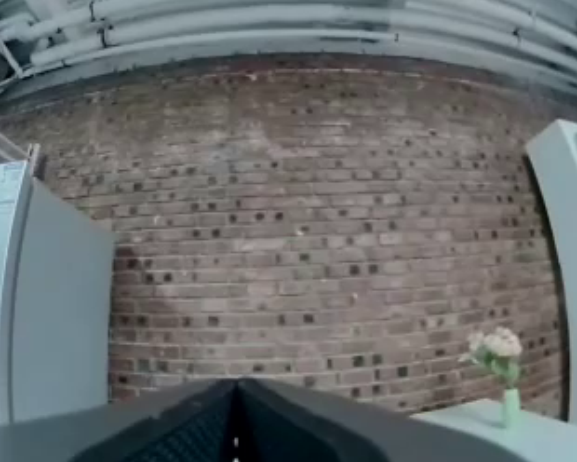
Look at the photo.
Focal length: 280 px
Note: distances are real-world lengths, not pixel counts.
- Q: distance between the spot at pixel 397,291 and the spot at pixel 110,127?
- Roughly 155.6 cm
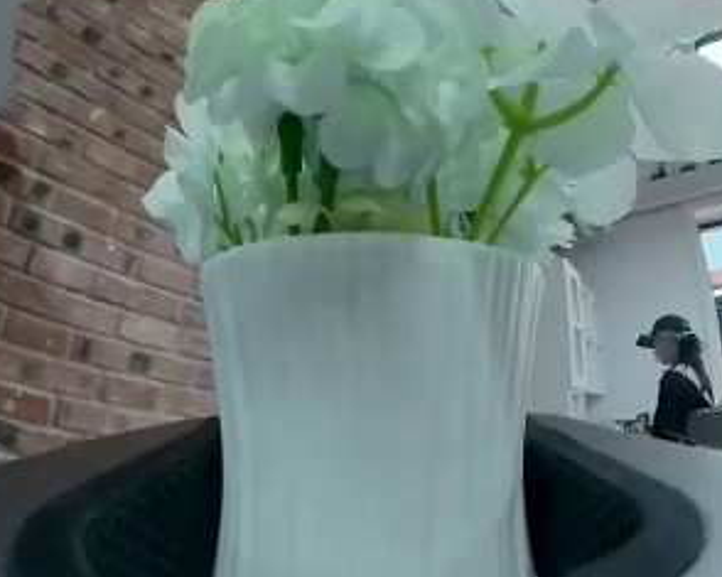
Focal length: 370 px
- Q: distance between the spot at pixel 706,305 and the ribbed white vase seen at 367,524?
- Roughly 311.8 cm
